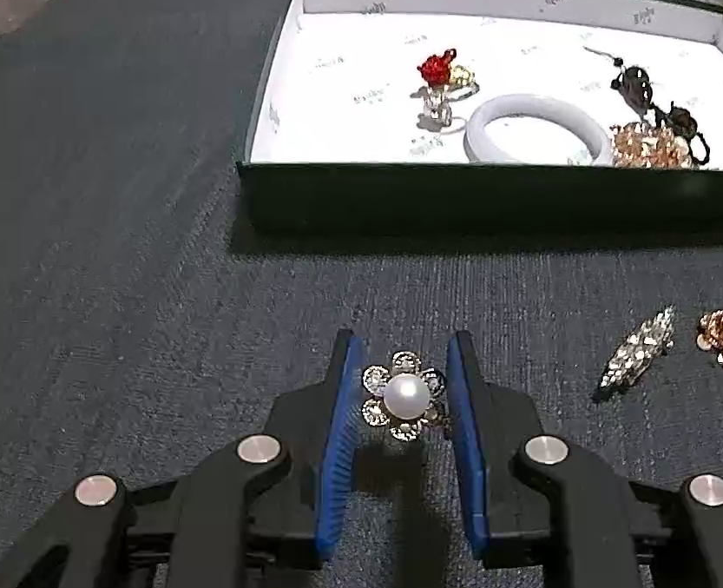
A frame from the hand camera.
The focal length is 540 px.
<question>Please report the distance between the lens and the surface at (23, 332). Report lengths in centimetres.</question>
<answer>About 17.0 centimetres.</answer>
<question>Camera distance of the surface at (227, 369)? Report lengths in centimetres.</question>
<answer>About 16.5 centimetres.</answer>
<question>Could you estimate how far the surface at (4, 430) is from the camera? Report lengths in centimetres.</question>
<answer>About 14.6 centimetres.</answer>
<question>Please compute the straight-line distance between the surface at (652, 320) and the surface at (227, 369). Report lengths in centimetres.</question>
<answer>About 14.3 centimetres.</answer>
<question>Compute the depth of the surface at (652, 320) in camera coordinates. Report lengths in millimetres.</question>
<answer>About 166 millimetres.</answer>
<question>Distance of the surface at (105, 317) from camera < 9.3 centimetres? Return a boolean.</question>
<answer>False</answer>
